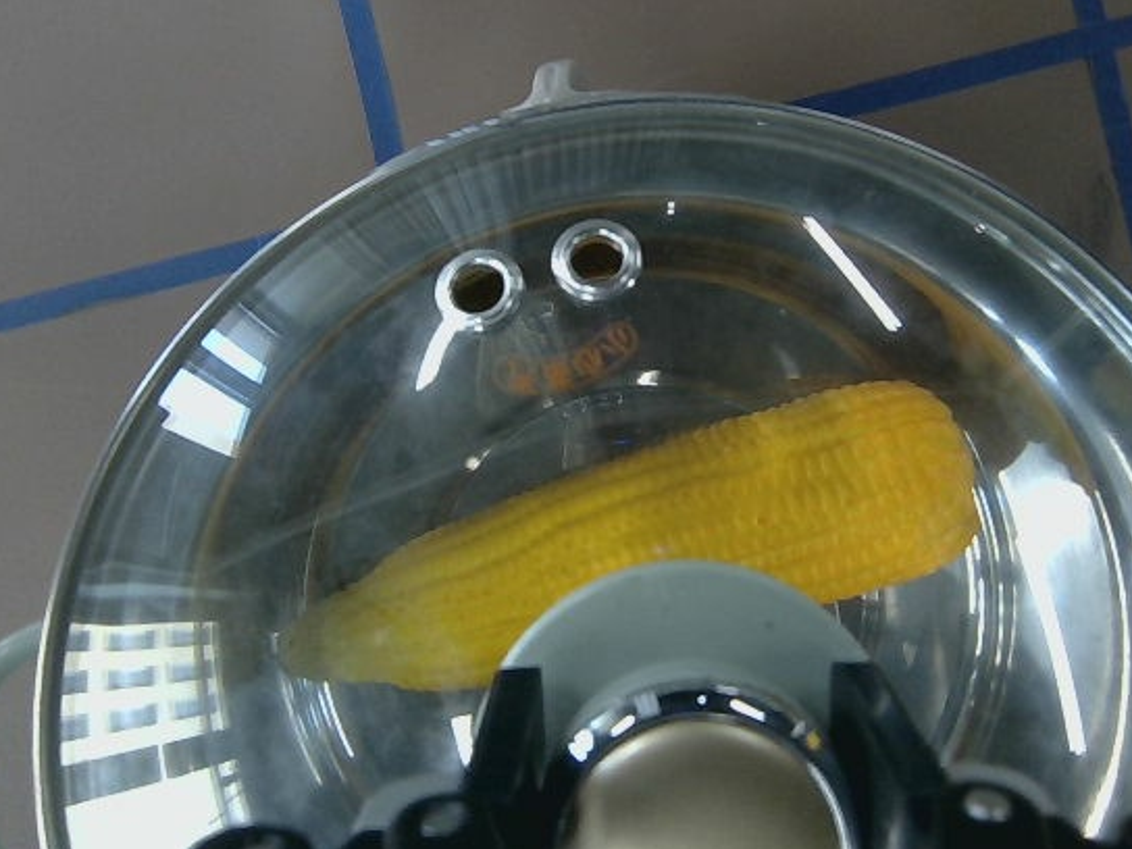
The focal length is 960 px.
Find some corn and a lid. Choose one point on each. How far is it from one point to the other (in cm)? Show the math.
Corn: pixel (837, 492), depth ≈ 22.4 cm
Lid: pixel (569, 284), depth ≈ 21.8 cm
Gap in the image plane ≈ 7.9 cm
Depth gap = 22.4 - 21.8 = 0.6 cm
Total distance = √(gap in the image plane² + depth gap²) = √(7.9² + 0.6²) = 7.9 cm
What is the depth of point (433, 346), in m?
0.234
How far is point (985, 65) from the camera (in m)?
0.320
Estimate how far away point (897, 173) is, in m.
0.187
